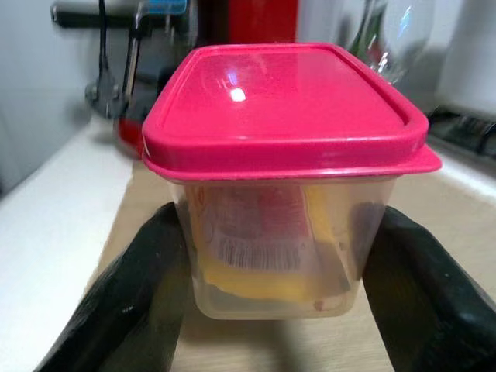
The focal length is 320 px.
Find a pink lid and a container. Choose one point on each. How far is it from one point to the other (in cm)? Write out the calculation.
Pink lid: at (262, 111), depth ≈ 7.8 cm
Container: at (281, 143), depth ≈ 6.3 cm
Gap in the image plane ≈ 1.0 cm
Depth gap = 7.8 − 6.3 = 1.5 cm
Straight-line distance = √(gap in the image plane² + depth gap²) = √(1.0² + 1.5²) = 1.8 cm
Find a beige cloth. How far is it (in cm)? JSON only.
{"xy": [297, 344], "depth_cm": 13.9}
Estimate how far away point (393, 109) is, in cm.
7.8
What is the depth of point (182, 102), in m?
0.087
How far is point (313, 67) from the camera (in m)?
0.113
